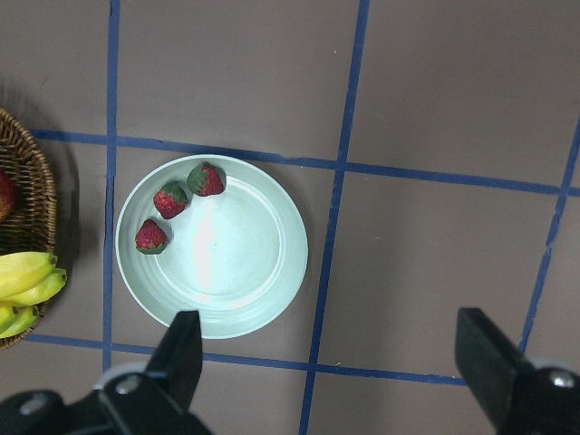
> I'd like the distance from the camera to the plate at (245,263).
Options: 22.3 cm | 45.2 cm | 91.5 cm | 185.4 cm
45.2 cm
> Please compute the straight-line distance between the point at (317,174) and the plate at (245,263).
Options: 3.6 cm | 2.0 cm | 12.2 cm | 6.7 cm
12.2 cm
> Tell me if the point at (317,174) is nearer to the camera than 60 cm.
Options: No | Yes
Yes
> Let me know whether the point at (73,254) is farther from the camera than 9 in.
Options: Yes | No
Yes
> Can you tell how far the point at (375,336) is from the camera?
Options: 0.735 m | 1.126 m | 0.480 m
0.480 m
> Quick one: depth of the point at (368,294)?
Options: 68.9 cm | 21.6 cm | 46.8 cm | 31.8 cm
46.8 cm
